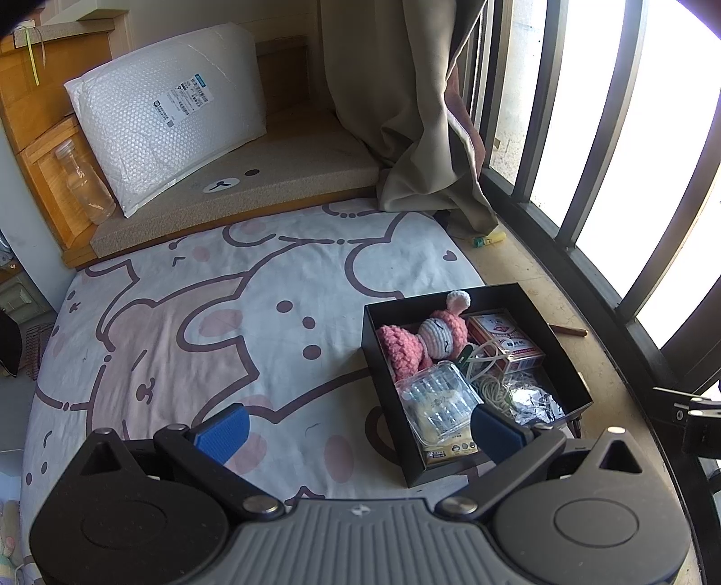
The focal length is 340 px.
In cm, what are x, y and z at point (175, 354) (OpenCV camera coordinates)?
(-23.1, 3.3, 37.9)

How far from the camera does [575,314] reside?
0.49 meters

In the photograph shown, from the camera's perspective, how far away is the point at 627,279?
1.148 ft

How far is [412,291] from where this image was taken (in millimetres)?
442

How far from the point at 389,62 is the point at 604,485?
0.62 metres

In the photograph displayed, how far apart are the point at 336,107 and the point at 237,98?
0.729ft

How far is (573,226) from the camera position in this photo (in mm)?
398

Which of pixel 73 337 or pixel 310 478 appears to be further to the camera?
pixel 73 337

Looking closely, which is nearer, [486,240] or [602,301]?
[602,301]

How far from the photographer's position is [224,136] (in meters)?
0.59

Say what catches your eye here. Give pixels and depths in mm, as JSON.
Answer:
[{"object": "bubble-wrap mailer", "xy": [167, 117], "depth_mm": 470}, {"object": "black box", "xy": [455, 468], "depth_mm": 273}, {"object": "cartoon-print sheet", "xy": [189, 324], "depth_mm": 408}]

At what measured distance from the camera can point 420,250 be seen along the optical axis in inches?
19.52

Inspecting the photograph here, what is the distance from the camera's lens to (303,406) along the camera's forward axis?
0.34 metres

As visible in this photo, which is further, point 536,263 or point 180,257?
point 536,263

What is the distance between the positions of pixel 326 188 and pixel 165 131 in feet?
1.13

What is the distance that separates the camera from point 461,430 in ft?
0.97

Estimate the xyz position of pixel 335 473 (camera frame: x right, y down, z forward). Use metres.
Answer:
(-0.022, 0.137, 0.298)

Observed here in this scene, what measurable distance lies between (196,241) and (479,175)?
508 millimetres
